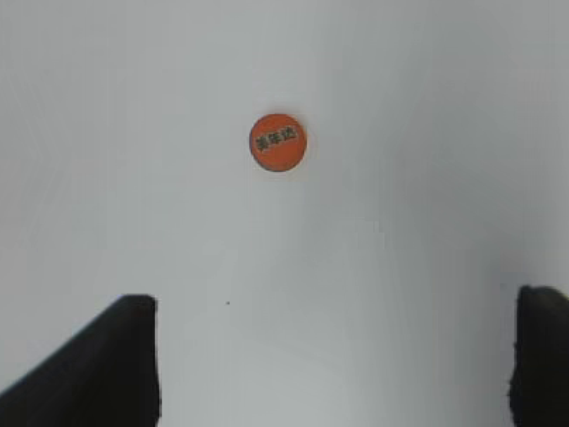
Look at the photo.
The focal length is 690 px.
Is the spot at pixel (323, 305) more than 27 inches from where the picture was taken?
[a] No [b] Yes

a

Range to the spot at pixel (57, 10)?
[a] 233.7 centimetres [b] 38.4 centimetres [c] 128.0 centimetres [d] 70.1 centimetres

b

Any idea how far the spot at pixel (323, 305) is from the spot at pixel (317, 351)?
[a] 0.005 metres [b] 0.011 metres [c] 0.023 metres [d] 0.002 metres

c

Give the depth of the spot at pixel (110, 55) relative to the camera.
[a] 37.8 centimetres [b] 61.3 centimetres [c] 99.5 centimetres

a

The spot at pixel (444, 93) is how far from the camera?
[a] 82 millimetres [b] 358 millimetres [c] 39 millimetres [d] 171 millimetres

b

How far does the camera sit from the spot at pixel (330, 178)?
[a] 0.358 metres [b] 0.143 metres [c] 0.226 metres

a

